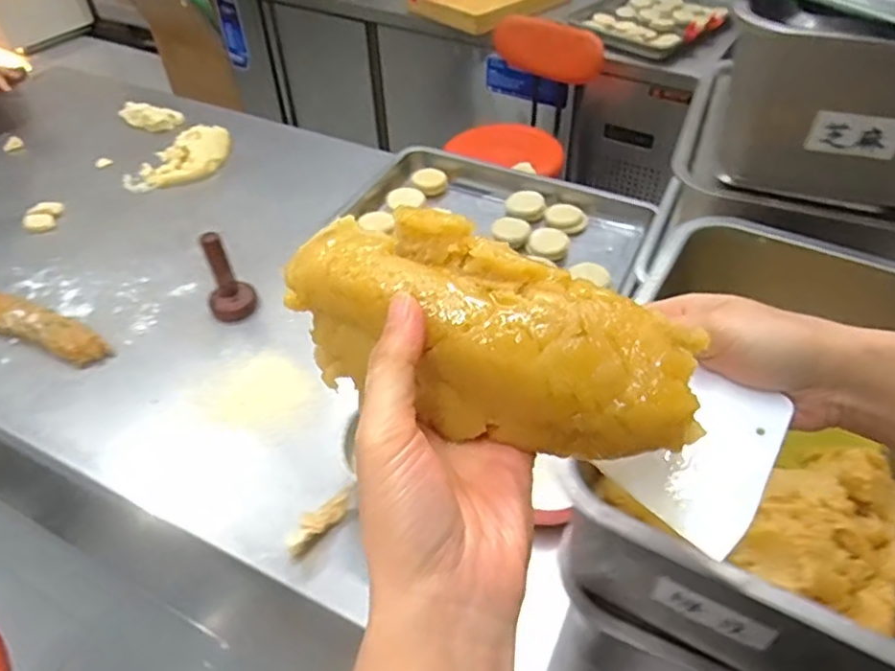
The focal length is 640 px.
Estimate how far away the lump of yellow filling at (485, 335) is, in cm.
26.0
